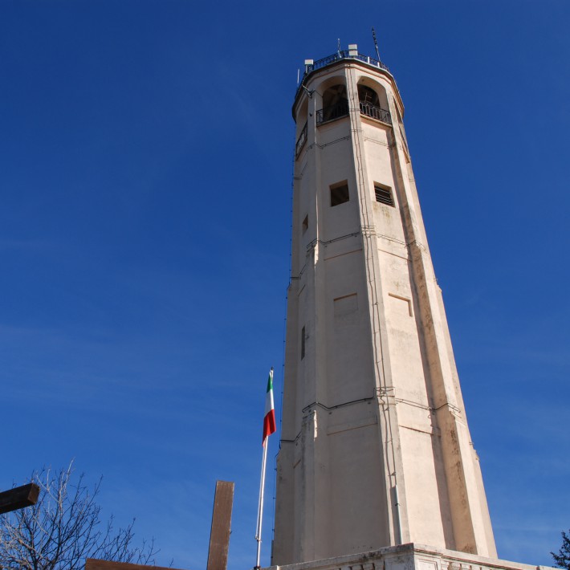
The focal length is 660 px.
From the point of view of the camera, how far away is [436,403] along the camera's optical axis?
23531 mm

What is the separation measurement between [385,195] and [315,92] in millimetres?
8816

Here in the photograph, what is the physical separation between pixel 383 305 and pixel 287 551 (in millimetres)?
9430

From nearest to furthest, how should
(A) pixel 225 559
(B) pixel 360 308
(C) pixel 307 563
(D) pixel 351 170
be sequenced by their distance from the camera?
(A) pixel 225 559
(C) pixel 307 563
(B) pixel 360 308
(D) pixel 351 170

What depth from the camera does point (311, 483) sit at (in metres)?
21.1

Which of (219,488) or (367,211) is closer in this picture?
(219,488)

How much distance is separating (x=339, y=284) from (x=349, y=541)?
10.4m

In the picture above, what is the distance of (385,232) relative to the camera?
93.7 feet

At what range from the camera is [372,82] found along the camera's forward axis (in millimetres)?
36625

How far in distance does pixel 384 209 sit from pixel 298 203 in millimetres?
5654

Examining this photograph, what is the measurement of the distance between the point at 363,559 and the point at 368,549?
553cm

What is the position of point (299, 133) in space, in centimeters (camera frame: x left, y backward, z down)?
(-83, -3681, -846)

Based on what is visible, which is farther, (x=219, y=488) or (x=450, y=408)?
(x=450, y=408)

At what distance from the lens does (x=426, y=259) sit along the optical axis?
2828 centimetres

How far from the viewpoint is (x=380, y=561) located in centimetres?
1409

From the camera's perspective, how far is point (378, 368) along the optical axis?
23.2 meters

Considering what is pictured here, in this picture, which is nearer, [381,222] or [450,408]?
[450,408]

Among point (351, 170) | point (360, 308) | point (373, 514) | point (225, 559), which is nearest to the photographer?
point (225, 559)

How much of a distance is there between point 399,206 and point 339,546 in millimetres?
15911

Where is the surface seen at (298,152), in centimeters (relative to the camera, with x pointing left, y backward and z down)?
(-72, -3575, -722)

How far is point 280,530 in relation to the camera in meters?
22.8

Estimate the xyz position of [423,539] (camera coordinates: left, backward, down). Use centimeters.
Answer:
(-414, -1967, 759)

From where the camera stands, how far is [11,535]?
23.4m
